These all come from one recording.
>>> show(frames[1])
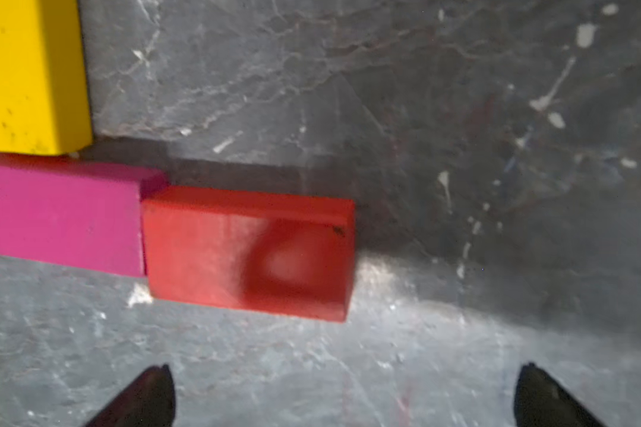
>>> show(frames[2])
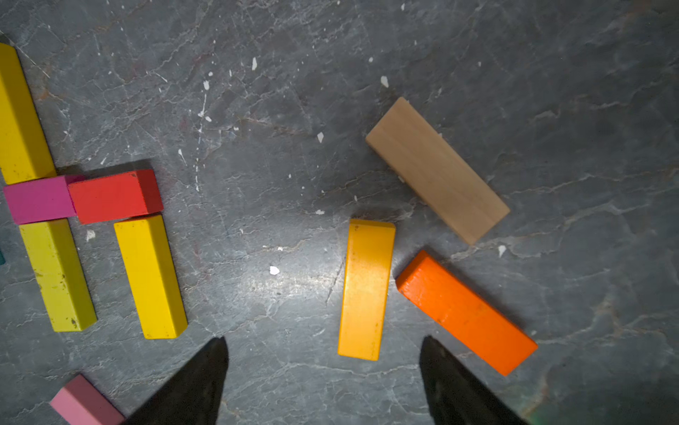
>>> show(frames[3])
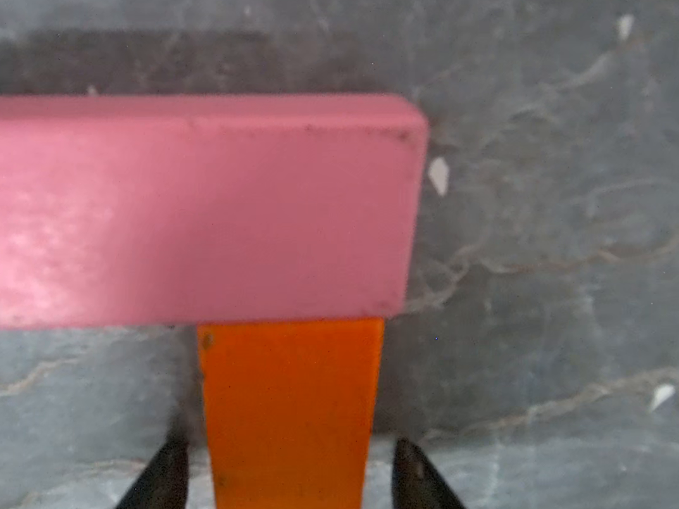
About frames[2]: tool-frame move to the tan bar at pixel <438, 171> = right 6 centimetres; up 5 centimetres; forward 7 centimetres
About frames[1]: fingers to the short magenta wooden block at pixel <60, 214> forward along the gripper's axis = 3 centimetres
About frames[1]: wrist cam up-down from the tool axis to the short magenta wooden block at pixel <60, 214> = up 2 centimetres
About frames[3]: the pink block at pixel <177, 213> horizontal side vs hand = left
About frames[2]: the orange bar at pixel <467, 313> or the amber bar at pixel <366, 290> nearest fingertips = the amber bar
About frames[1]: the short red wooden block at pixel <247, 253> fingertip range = 4 centimetres
